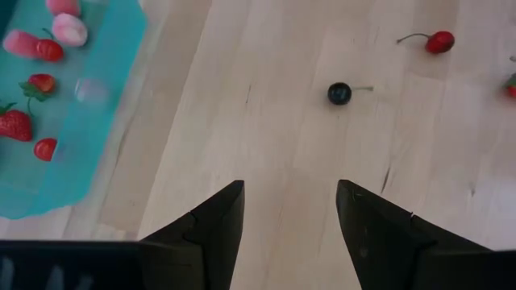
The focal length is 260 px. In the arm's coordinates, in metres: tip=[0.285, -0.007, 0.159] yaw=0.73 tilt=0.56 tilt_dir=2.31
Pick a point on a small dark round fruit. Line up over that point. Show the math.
Small dark round fruit: at (339, 91)
Spot straight below the gripper: (272, 200)
Gap right in the image ≈ 0.072 m
Gap up in the image ≈ 0.112 m
Image right, in the arm's axes = (cos(yaw), sin(yaw)) = (cos(0.73), sin(0.73)) = (0.745, 0.667)
Image up, in the arm's axes = (-sin(yaw), cos(yaw)) = (-0.667, 0.745)
Move = gap right · image right + gap up · image up = 0.072 · (0.745, 0.667) + 0.112 · (-0.667, 0.745) = (-0.021, 0.131) m
Goal = tip + move = (0.285, -0.007) + (-0.021, 0.131) = (0.264, 0.124) m
Length of the move = √((-0.021)² + 0.131²) = 0.133 m
Lined up before moving (within 0.02 m)? 0.133 ≥ 0.02, so no
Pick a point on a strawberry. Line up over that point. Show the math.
Strawberry: at (45, 145)
Spot straight below the gripper: (272, 200)
Gap right in the image ≈ -0.238 m
Gap up in the image ≈ 0.058 m
Image right, in the arm's axes = (cos(yaw), sin(yaw)) = (cos(0.73), sin(0.73)) = (0.745, 0.667)
Image up, in the arm's axes = (-sin(yaw), cos(yaw)) = (-0.667, 0.745)
Move = gap right · image right + gap up · image up = -0.238 · (0.745, 0.667) + 0.058 · (-0.667, 0.745) = (-0.216, -0.116) m
Goal = tip + move = (0.285, -0.007) + (-0.216, -0.116) = (0.069, -0.123) m
Length of the move = √((-0.216)² + (-0.116)²) = 0.245 m
Lined up before moving (within 0.02 m)? 0.245 ≥ 0.02, so no
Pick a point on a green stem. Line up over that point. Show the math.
Green stem: at (414, 35)
Spot straight below the gripper: (272, 200)
Gap right in the image ≈ 0.165 m
Gap up in the image ≈ 0.185 m
Image right, in the arm's axes = (cos(yaw), sin(yaw)) = (cos(0.73), sin(0.73)) = (0.745, 0.667)
Image up, in the arm's axes = (-sin(yaw), cos(yaw)) = (-0.667, 0.745)
Move = gap right · image right + gap up · image up = 0.165 · (0.745, 0.667) + 0.185 · (-0.667, 0.745) = (0.000, 0.248) m
Goal = tip + move = (0.285, -0.007) + (0.000, 0.248) = (0.285, 0.241) m
Length of the move = √(0.000² + 0.248²) = 0.248 m
Lined up before moving (within 0.02 m)? 0.248 ≥ 0.02, so no
